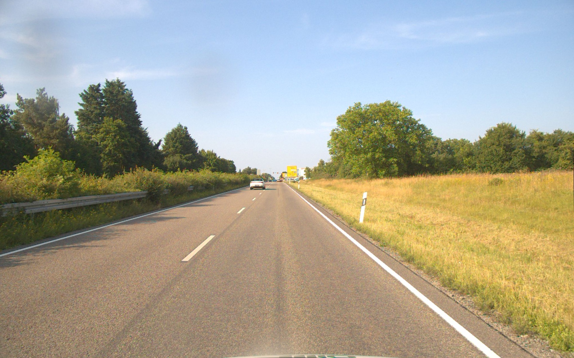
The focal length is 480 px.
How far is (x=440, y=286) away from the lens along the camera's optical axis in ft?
23.8

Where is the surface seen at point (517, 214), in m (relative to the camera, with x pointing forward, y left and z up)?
(16.06, -7.53, -1.23)

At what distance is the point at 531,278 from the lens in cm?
714

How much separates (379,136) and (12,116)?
39.1 meters

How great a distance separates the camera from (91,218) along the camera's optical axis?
15.2 m

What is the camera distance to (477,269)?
306 inches

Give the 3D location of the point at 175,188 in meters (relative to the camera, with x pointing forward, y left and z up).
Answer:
(29.75, 7.19, -0.71)

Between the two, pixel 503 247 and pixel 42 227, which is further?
pixel 42 227

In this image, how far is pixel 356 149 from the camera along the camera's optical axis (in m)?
64.6

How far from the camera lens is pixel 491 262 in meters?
8.50

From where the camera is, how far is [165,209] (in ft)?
75.8

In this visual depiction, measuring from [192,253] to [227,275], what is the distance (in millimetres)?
2262

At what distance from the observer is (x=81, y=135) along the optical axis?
67.9 metres

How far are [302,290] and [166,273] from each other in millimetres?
2447

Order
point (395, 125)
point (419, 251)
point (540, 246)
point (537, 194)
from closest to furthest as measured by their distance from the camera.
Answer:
point (419, 251)
point (540, 246)
point (537, 194)
point (395, 125)

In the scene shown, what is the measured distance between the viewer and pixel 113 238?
12.0 m

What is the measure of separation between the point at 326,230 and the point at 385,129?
46801 mm

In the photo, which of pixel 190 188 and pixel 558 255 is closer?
pixel 558 255

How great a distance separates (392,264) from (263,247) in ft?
10.3

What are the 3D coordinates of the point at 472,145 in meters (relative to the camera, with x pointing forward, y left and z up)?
(66.60, -24.97, 4.03)

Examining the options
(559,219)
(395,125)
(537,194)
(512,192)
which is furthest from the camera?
(395,125)

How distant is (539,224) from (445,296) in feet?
30.5

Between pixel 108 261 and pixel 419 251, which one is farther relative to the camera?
pixel 419 251
